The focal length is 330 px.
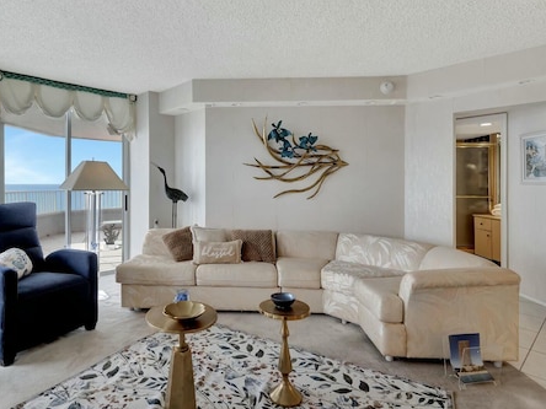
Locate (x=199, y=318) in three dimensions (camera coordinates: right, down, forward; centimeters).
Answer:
(-39, 60, 172)

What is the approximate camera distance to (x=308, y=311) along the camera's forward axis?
1978mm

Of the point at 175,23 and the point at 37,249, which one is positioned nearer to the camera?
the point at 175,23

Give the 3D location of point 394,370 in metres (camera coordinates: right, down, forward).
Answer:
(0.79, 1.12, 2.42)

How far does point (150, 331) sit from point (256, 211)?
1.84m

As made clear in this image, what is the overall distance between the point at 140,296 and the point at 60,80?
2.66 metres

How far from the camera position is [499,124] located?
431 cm

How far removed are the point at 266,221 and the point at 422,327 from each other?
2.09 m

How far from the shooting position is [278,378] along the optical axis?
2202 millimetres

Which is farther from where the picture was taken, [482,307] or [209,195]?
[209,195]

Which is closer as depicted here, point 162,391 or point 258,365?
point 162,391

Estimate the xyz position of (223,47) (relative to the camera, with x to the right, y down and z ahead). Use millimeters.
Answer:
(-457, -1400, 2871)

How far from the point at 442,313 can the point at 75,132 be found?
4366mm

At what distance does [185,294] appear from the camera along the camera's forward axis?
217cm

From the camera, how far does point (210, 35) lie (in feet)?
8.56

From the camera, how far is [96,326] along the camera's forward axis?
2840 millimetres

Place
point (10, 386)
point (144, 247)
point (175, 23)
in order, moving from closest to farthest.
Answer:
point (10, 386), point (175, 23), point (144, 247)

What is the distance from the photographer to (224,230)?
3.67 meters

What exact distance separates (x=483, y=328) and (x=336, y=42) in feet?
7.92

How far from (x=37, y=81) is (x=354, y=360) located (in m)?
4.16

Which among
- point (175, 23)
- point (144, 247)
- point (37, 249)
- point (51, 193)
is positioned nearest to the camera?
point (175, 23)

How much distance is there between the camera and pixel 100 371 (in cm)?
214

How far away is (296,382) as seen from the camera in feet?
7.13
